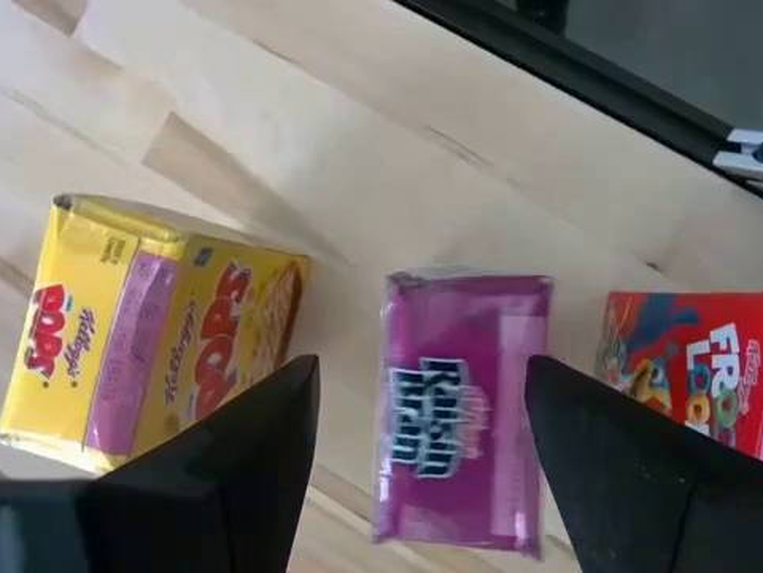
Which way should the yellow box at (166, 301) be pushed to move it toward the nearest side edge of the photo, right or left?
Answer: left
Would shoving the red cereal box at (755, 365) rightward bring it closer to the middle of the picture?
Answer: no
